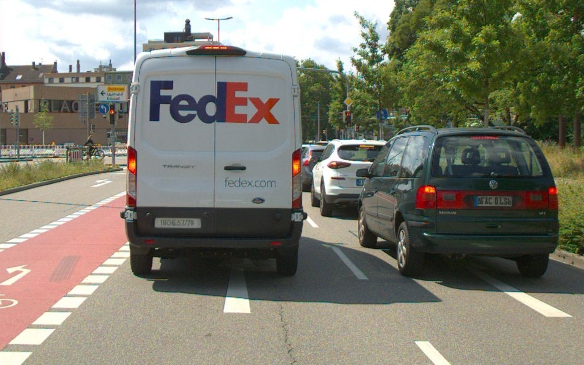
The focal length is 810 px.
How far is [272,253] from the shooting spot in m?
9.67

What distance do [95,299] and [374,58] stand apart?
2511cm

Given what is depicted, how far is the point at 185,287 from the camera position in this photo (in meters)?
8.83

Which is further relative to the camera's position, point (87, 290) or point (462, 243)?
point (462, 243)

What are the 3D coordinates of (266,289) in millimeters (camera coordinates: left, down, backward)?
(285, 1102, -8847)

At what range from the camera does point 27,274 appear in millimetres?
9522

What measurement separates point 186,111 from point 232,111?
0.49 meters

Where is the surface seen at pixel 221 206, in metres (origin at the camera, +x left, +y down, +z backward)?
(0.75, 0.24, -8.59)

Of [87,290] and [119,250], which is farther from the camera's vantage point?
[119,250]

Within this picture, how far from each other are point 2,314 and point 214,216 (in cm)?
239

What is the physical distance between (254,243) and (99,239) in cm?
512

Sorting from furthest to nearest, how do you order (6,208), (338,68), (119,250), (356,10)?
(338,68) → (356,10) → (6,208) → (119,250)

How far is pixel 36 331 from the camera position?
667 centimetres

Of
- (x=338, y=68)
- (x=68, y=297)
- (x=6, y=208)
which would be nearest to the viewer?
(x=68, y=297)

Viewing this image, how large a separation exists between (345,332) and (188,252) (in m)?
3.14

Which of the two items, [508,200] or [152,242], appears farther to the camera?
[508,200]

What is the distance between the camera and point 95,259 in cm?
1080

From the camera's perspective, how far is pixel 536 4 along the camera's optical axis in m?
31.0

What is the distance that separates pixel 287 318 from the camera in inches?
286

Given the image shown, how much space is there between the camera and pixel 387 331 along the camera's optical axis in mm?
6913

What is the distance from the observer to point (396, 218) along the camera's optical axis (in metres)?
10.4

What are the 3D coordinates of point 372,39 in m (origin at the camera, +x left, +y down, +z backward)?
(-3.17, -5.37, -32.01)

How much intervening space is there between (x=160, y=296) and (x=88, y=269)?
2.01m
